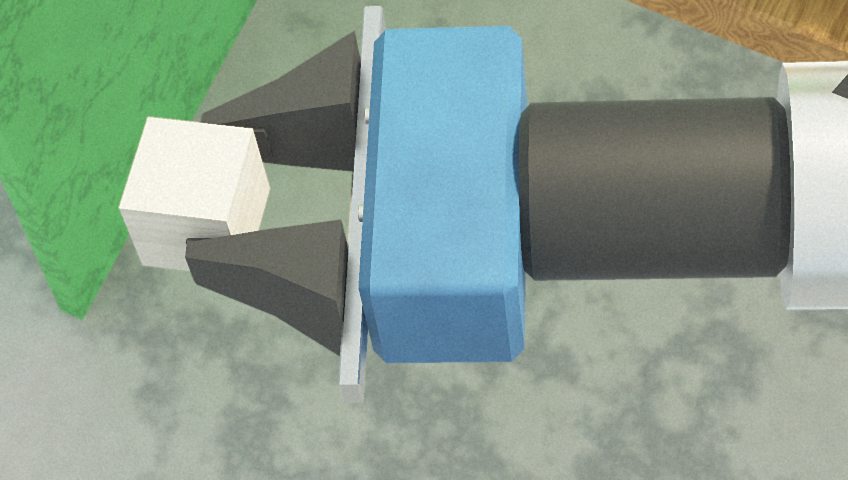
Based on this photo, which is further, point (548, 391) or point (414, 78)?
point (548, 391)

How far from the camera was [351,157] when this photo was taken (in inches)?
24.73

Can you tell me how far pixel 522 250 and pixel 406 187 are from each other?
0.038 meters

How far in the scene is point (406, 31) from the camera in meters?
0.611

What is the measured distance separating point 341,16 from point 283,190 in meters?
0.168

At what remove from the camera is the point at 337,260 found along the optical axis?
575mm

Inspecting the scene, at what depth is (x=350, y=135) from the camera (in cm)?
61.8

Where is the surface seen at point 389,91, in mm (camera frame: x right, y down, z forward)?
(-10, -44, 600)

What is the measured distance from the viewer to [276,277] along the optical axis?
22.84 inches

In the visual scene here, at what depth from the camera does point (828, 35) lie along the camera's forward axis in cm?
81.3

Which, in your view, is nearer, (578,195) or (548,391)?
(578,195)

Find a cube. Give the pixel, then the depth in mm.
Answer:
[191, 188], 596 mm

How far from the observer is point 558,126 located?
0.583 meters

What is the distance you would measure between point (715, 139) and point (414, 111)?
0.288 ft

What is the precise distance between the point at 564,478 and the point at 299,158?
3.251 feet

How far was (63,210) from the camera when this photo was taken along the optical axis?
4.869 ft

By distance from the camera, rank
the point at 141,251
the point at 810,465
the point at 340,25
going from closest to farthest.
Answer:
the point at 141,251
the point at 810,465
the point at 340,25

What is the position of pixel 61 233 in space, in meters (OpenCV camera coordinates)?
(-0.266, -0.005, 1.500)
